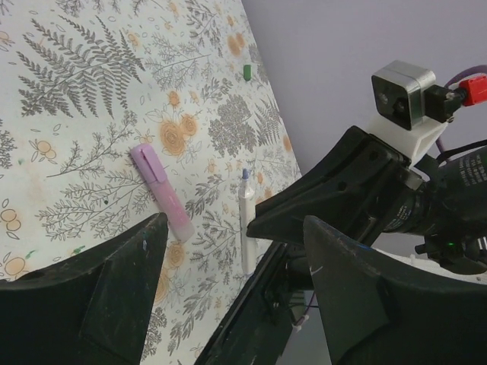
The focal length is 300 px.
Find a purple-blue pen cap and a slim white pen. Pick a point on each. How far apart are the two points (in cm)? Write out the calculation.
Purple-blue pen cap: at (144, 156), depth ≈ 30.6 cm
Slim white pen: at (246, 192), depth ≈ 21.5 cm
Difference in the image plane ≈ 10.7 cm
Depth difference = 30.6 − 21.5 = 9.1 cm
Straight-line distance = √(difference in the image plane² + depth difference²) = √(10.7² + 9.1²) = 14.0 cm
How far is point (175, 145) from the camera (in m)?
0.372
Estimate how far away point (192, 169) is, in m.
0.390
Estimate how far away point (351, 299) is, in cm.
8.7
